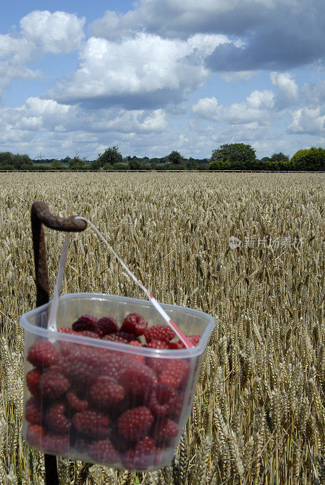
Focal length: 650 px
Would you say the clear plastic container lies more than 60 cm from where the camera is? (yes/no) no
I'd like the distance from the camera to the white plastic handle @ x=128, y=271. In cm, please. 48.5
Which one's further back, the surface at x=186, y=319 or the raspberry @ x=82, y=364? surface at x=186, y=319
